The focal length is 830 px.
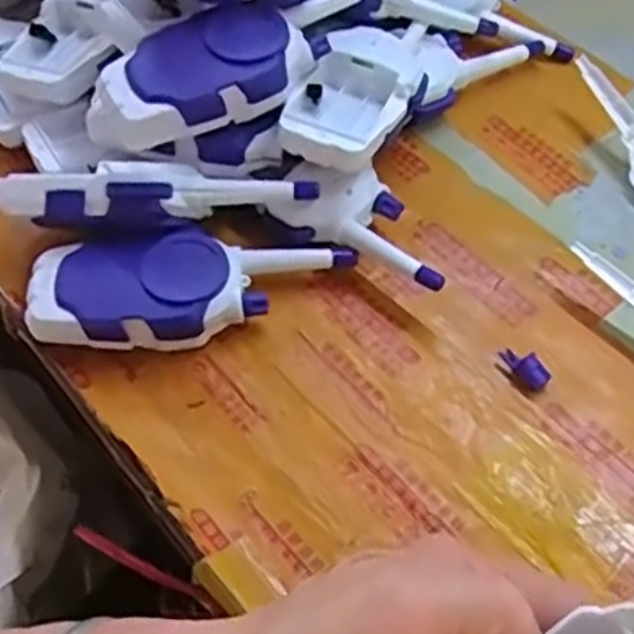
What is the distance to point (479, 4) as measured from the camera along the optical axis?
0.534 m

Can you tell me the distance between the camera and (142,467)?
397mm

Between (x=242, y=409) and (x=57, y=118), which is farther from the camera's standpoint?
(x=57, y=118)

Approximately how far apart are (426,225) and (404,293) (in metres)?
0.049

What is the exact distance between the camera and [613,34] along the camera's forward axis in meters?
0.558

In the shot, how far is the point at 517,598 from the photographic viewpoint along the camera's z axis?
224 millimetres

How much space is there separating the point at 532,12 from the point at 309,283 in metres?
0.258

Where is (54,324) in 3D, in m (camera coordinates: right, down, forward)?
(-0.132, 0.004, 0.423)

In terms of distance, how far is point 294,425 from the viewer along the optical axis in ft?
1.364

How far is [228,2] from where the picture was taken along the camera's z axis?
45.0cm

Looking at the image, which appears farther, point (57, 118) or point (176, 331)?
point (57, 118)

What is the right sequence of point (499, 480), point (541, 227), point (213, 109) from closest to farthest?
1. point (499, 480)
2. point (213, 109)
3. point (541, 227)

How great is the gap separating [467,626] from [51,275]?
297 mm

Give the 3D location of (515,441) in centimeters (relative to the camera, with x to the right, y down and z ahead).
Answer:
(9.6, 6.0, 40.2)

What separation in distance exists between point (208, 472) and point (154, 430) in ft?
0.118

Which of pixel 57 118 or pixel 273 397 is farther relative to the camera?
pixel 57 118

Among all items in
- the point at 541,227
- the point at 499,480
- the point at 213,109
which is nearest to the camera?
the point at 499,480

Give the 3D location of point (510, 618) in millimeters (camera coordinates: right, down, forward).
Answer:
(51, 80, 222)

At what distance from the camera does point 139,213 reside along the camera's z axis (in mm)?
433

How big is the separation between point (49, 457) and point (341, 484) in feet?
0.712

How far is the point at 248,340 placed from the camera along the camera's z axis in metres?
0.445

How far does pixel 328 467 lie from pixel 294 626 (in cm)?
17.8

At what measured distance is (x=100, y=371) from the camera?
43.7 centimetres
